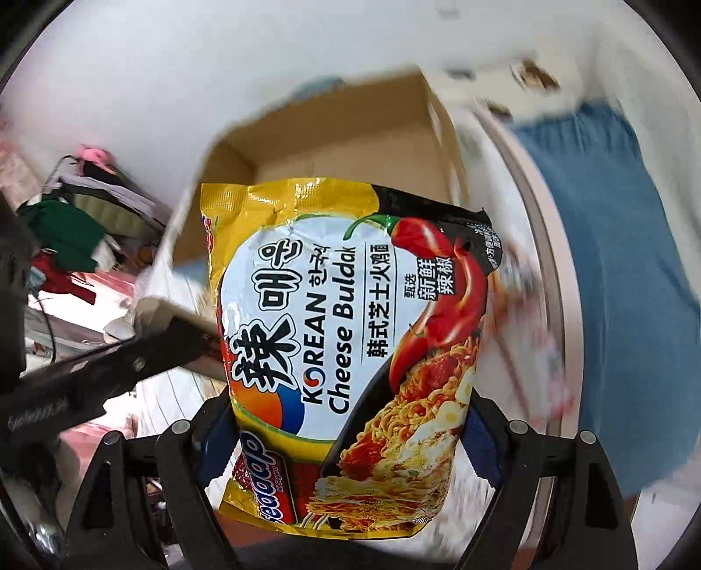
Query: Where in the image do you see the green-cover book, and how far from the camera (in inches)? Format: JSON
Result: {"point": null, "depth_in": null}
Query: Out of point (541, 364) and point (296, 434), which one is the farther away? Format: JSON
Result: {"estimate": "point (541, 364)"}
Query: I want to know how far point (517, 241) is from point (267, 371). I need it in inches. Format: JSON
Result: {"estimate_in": 13.3}
